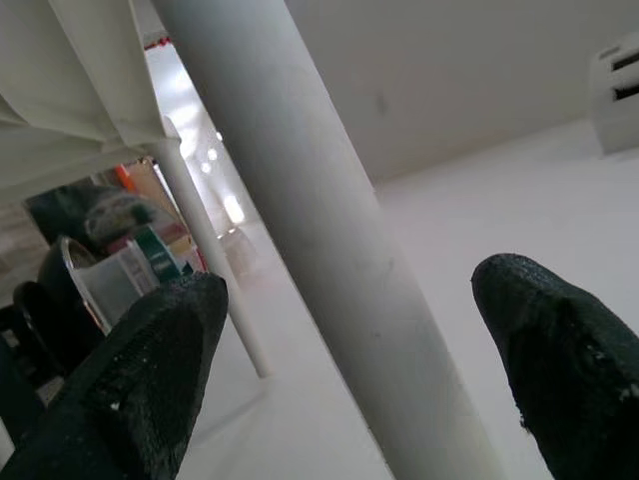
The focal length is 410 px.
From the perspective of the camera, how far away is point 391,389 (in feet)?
0.304

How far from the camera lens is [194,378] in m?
0.083

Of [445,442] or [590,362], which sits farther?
[445,442]

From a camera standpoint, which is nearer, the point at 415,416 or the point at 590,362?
the point at 590,362

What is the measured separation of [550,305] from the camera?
7.2 centimetres

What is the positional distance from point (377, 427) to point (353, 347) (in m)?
0.022

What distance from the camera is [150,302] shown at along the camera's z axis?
0.078 m

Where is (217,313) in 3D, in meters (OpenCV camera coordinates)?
(-0.024, 0.018, 0.095)

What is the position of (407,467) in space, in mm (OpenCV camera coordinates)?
(21, 55, 95)

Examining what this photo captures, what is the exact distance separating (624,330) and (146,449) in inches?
3.07

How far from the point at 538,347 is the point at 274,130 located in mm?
66

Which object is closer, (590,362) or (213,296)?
(590,362)

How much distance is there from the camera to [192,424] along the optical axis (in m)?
0.083

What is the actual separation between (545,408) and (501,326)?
18 millimetres

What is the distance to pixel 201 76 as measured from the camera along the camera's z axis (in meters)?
0.088

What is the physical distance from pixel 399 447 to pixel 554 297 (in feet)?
0.166

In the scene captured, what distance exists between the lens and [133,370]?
0.203ft

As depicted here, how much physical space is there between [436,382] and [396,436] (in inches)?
0.63

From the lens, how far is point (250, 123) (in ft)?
0.280

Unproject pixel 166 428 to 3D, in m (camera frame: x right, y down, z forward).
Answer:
(-0.027, 0.033, 0.070)

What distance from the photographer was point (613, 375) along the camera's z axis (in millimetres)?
58
